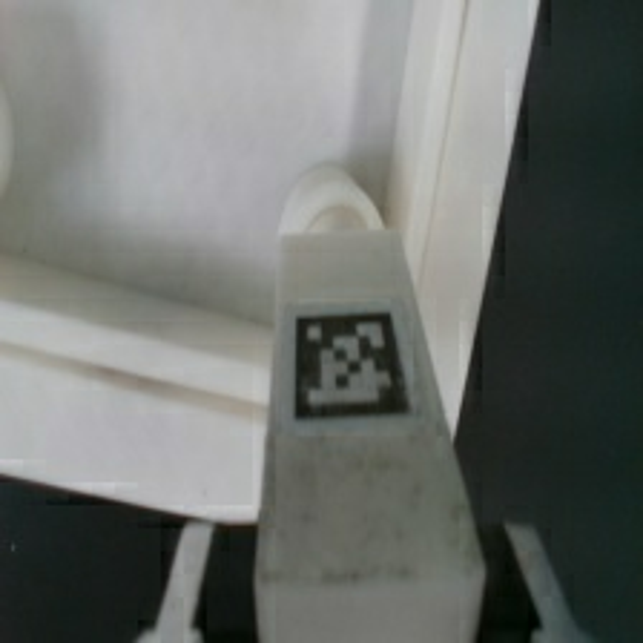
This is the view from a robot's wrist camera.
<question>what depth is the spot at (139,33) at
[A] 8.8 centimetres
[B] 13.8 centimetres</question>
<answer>[B] 13.8 centimetres</answer>
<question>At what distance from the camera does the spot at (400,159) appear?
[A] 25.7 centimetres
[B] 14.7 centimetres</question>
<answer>[B] 14.7 centimetres</answer>
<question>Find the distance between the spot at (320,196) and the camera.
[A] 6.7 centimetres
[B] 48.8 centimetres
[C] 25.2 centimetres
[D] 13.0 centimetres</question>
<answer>[D] 13.0 centimetres</answer>
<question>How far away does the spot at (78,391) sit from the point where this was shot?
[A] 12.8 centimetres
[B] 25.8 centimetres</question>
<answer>[A] 12.8 centimetres</answer>
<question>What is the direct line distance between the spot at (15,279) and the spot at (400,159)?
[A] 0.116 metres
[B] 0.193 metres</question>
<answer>[A] 0.116 metres</answer>
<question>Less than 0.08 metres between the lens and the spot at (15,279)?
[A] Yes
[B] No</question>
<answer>[B] No</answer>
